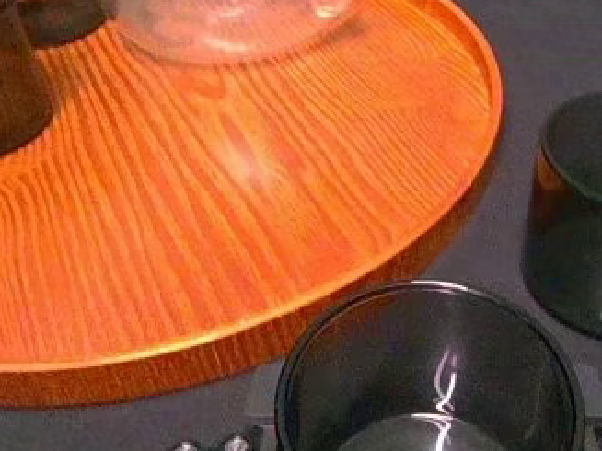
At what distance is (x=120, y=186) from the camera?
316 mm

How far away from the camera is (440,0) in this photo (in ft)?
1.290

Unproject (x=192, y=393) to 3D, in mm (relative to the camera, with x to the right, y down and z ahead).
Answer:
(-33, 52, 238)

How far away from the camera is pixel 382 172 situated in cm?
30.7

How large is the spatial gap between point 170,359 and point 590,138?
0.526 feet

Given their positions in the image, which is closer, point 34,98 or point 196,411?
point 196,411

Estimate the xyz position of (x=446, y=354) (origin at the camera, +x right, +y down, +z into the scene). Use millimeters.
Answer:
(38, 34, 190)

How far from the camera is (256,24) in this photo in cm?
35.8

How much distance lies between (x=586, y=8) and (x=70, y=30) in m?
0.296

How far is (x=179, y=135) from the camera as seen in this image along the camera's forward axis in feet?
1.116

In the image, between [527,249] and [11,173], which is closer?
[527,249]

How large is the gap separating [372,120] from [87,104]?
141mm

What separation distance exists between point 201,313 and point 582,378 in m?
0.136

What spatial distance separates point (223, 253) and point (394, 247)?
2.64 inches

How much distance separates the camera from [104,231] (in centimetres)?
29.7

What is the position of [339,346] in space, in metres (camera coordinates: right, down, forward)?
(0.010, 0.030, 0.185)

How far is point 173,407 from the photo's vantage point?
0.772ft

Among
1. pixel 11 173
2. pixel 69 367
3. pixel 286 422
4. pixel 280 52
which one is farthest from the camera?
pixel 280 52

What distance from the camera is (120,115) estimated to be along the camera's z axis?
35.8 cm

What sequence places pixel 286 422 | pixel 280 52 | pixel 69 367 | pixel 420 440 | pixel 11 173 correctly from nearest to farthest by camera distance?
pixel 286 422 < pixel 420 440 < pixel 69 367 < pixel 11 173 < pixel 280 52

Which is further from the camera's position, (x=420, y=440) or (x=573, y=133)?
(x=573, y=133)

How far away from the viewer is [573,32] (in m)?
0.388
